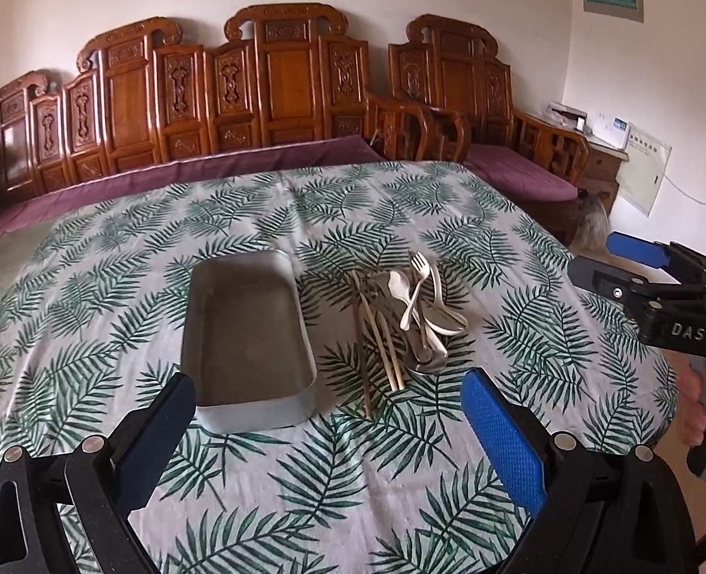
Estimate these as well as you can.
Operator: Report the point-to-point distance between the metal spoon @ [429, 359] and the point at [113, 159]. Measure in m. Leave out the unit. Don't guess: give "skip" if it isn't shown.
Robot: 1.482
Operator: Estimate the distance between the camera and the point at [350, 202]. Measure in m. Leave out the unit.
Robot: 0.628
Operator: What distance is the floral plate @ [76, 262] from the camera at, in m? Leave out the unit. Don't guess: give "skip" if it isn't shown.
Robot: skip
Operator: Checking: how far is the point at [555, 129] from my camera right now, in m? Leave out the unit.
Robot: 1.179
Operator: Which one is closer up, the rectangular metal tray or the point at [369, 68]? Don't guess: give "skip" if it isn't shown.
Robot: rectangular metal tray
